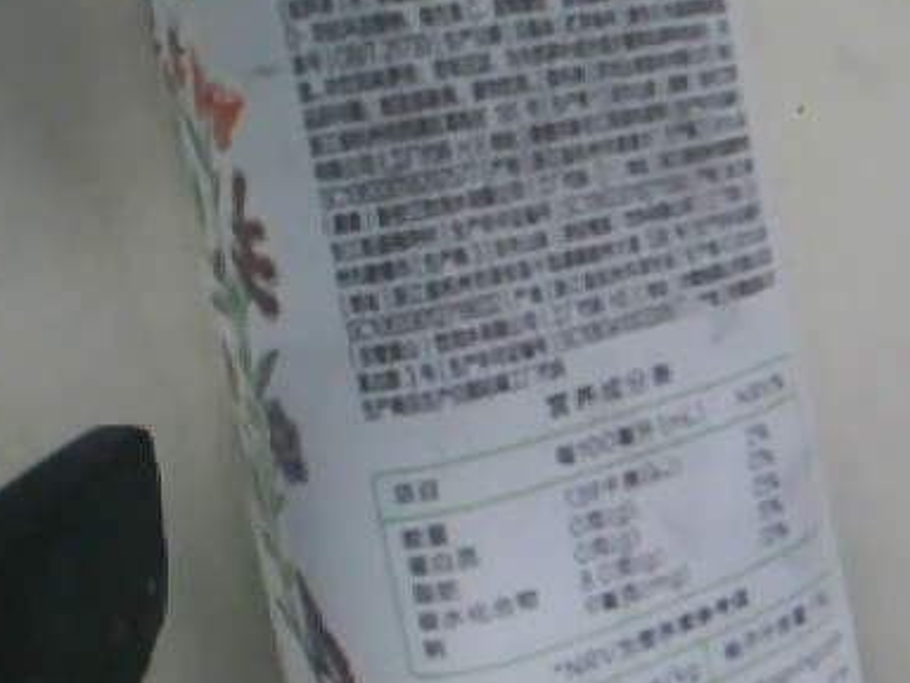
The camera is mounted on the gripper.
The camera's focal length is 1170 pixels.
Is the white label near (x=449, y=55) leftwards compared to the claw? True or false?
true
